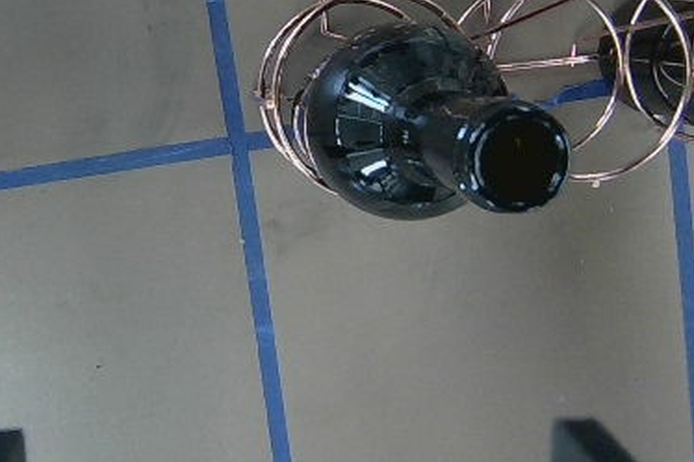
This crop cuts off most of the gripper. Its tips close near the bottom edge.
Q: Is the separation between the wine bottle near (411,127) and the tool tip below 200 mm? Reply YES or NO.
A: YES
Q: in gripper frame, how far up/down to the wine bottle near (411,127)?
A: up 49 mm
